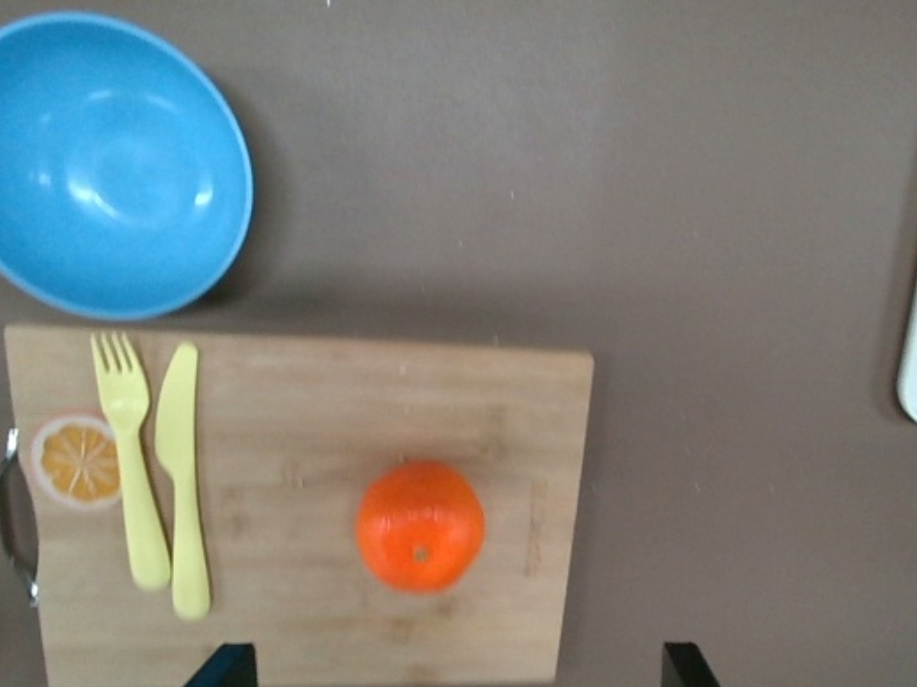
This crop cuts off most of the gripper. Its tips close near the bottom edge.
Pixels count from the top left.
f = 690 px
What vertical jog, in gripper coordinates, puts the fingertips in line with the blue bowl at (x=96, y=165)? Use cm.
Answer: up by 16 cm
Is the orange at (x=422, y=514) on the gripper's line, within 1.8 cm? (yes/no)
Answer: no
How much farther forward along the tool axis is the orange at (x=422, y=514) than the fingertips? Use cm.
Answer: 21 cm
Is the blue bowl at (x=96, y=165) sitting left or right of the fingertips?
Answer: left
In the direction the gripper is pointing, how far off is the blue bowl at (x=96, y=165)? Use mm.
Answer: 198 mm
